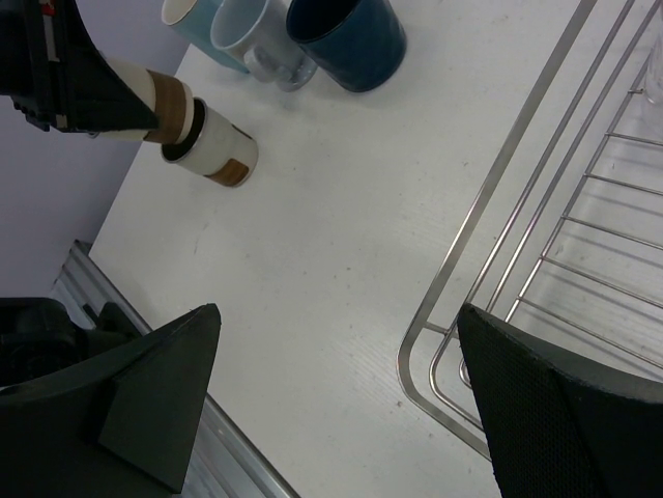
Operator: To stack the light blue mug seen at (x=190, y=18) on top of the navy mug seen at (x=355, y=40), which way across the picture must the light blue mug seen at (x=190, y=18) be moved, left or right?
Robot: Right
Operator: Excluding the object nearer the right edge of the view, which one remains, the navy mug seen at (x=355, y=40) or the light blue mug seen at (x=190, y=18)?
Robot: The light blue mug
